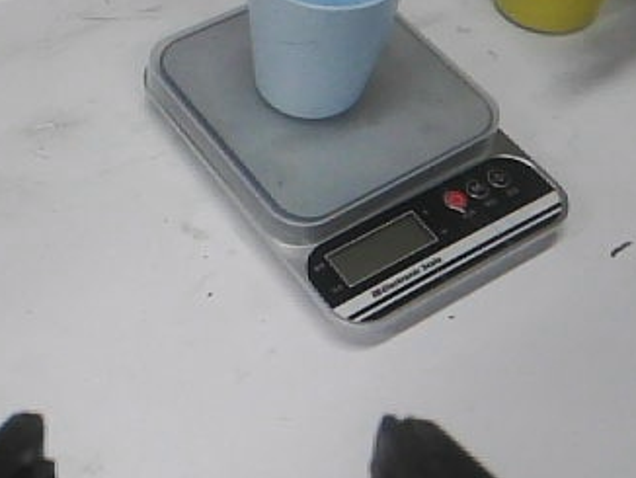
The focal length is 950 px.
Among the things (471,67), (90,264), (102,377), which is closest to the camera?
(102,377)

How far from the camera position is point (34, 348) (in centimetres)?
43.4

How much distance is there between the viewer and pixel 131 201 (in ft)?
1.613

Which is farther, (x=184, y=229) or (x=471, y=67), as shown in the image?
(x=471, y=67)

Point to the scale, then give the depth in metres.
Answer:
(420,131), 0.492 metres

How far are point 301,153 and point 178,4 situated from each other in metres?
0.170

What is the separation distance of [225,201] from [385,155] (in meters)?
0.086

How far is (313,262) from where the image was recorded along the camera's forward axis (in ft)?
1.493

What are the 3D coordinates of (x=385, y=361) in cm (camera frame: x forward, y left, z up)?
(45.1, -3.1, -5.8)

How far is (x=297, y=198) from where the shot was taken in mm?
458

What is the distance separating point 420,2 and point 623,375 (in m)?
0.269

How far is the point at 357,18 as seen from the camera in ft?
1.387

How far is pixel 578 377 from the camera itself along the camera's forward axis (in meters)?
0.458

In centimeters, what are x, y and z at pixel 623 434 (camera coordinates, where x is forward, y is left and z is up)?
(44.3, -13.5, -8.7)

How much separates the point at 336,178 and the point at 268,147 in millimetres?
38

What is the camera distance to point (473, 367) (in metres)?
0.455

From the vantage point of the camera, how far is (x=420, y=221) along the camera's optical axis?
47.6 cm

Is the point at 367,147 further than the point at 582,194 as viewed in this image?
No
